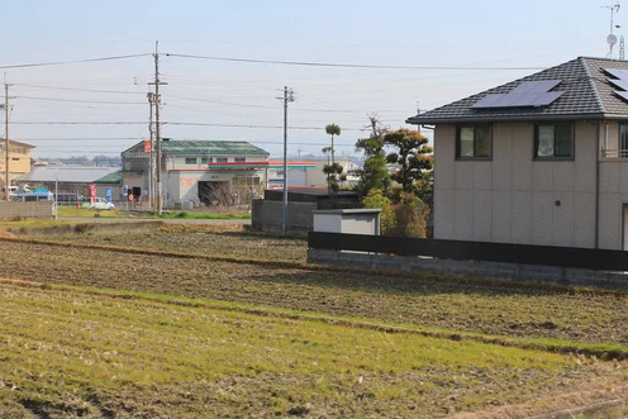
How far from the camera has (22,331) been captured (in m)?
16.9

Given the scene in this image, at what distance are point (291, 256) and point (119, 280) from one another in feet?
28.0

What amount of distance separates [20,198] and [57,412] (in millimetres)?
69940

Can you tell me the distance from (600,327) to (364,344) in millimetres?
5301

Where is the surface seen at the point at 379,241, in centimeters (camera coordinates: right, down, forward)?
(194, 94, 2836)

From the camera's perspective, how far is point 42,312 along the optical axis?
19.6 meters

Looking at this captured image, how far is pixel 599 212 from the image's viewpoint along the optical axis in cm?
2560

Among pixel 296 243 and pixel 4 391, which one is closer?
pixel 4 391

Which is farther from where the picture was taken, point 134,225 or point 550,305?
point 134,225

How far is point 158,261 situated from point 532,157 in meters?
13.0

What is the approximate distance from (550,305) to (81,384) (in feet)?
39.8

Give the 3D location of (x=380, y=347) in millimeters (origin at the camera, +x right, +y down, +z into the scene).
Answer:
(1127, 2339, 16168)

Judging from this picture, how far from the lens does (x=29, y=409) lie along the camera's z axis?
38.7 feet

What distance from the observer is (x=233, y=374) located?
13.7 m

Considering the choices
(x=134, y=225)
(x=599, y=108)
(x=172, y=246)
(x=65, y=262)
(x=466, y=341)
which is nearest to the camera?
(x=466, y=341)

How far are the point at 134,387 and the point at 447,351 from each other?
223 inches

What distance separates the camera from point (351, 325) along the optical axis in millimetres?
18830

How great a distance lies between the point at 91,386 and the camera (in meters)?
12.7

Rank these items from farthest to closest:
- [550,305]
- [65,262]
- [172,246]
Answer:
1. [172,246]
2. [65,262]
3. [550,305]

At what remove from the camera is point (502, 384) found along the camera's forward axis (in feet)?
43.6

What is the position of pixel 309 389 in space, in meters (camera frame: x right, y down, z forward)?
(-0.06, 2.40, 12.74)

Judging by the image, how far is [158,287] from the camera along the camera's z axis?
25.1m

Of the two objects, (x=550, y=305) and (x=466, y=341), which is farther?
(x=550, y=305)
